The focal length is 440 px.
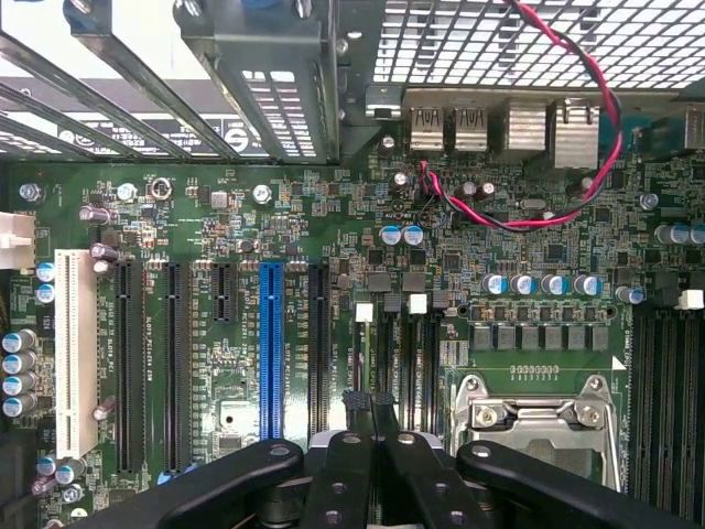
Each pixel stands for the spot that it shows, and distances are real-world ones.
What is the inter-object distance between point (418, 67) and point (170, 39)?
0.080 m

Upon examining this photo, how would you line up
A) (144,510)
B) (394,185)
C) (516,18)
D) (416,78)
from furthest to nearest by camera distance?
(394,185) > (416,78) > (516,18) > (144,510)

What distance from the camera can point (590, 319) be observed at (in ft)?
0.623

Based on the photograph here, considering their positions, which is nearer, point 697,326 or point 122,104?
point 122,104

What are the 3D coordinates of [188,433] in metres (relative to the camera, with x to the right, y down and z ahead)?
(-0.071, 0.072, 0.188)

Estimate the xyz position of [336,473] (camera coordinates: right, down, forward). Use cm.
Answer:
(-0.3, 4.2, 8.9)

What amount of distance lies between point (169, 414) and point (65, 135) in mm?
116

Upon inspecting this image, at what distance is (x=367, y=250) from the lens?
0.188 metres

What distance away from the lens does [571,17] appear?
0.106 meters

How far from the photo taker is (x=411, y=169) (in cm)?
18.7

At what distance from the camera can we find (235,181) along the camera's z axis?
18.6 cm

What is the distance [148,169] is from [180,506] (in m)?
0.149

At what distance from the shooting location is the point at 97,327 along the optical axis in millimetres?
186

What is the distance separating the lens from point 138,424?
0.186 meters

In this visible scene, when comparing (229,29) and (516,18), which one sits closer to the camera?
(229,29)

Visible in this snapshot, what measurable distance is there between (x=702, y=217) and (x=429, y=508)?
19.5cm

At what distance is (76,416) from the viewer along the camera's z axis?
173 mm

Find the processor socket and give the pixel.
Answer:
(539, 414)
